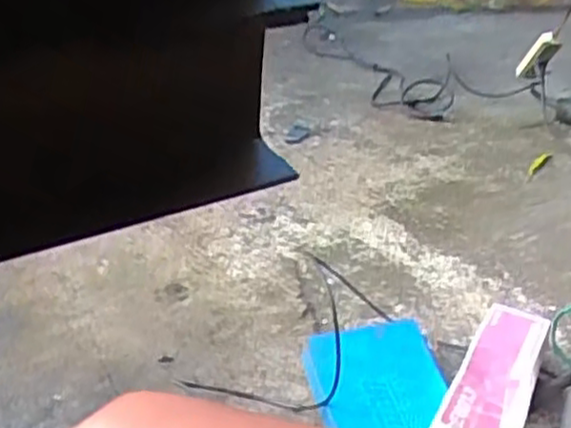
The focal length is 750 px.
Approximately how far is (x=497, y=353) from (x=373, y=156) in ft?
2.252

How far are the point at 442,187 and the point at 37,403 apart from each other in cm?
81.4

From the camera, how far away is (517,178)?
56.87 inches

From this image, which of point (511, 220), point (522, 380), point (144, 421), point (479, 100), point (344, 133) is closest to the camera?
point (144, 421)

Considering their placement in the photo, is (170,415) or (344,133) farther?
(344,133)

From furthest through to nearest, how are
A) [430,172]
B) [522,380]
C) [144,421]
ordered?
[430,172], [522,380], [144,421]

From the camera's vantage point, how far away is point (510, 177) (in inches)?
57.11

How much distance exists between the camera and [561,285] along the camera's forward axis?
110.9 cm

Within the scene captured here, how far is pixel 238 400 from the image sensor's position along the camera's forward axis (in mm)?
898

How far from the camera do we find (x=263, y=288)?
1088 millimetres

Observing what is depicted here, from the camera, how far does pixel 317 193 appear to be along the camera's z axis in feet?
4.432

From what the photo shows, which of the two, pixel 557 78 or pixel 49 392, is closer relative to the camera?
pixel 49 392

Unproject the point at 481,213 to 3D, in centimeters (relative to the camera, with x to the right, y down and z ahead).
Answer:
(34.7, -0.2, 130.2)

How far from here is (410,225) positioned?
127.5 cm

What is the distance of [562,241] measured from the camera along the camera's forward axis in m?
1.207

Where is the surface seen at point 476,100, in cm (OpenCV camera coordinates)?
(48.3, -28.8, 186.7)

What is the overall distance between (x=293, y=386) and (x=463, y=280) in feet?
1.123

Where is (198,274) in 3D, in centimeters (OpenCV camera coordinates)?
(-12.8, 8.9, 111.0)

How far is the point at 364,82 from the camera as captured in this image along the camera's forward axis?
6.320 ft

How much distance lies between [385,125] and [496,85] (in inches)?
20.38

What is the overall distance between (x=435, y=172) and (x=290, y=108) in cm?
40.3

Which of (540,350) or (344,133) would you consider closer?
(540,350)

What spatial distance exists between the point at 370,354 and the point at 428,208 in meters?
0.486
